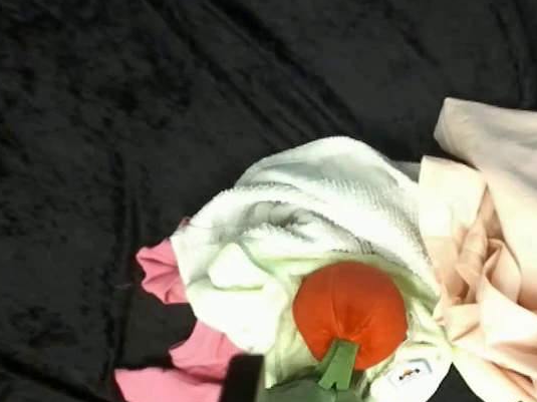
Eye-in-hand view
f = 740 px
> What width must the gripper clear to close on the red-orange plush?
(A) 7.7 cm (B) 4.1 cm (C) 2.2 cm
A
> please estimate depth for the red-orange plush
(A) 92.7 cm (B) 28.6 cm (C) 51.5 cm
C
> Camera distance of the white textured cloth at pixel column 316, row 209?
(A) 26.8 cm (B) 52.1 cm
B
